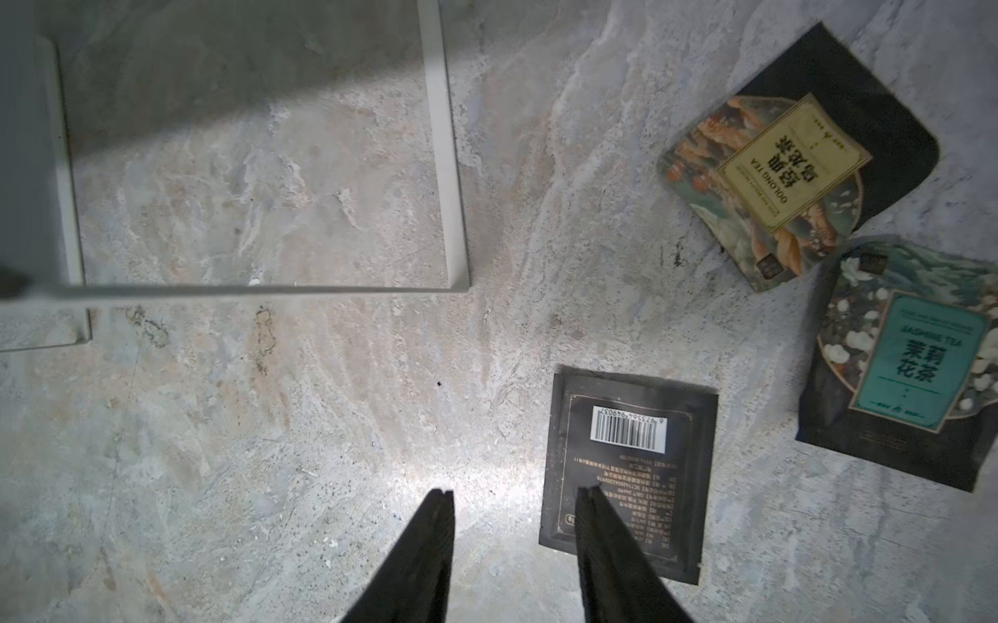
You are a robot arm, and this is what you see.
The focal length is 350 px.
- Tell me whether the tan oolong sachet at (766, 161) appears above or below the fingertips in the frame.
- above
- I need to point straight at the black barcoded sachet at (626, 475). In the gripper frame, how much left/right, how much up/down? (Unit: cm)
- 5.9 cm right, then 6.4 cm down
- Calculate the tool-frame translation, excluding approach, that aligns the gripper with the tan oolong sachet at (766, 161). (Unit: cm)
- 11.5 cm right, then 7.2 cm up
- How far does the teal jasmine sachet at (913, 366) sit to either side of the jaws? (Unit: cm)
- 17.2 cm right
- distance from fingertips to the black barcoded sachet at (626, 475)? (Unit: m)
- ~0.107 m
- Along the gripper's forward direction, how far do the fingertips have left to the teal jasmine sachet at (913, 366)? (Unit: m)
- ~0.061 m
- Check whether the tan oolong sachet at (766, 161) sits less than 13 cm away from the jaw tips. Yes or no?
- no
